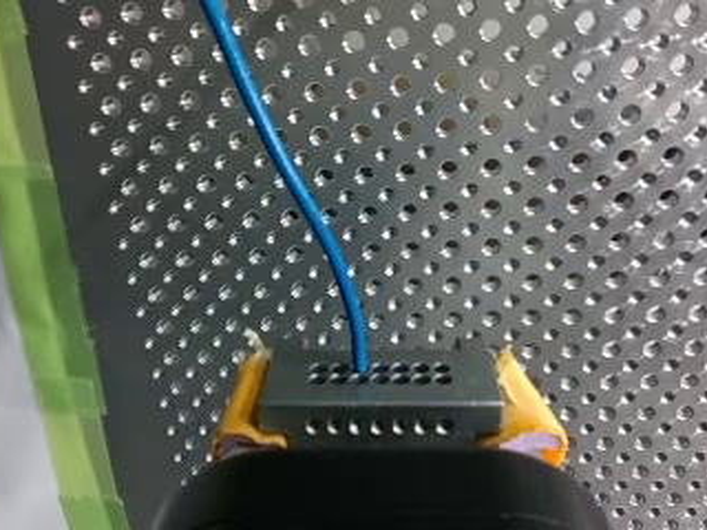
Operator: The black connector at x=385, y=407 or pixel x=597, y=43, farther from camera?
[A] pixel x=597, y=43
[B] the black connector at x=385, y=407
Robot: A
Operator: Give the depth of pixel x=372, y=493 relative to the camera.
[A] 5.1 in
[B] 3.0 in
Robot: B
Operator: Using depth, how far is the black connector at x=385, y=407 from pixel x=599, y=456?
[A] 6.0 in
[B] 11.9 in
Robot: B
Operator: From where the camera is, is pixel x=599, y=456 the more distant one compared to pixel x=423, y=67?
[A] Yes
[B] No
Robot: A
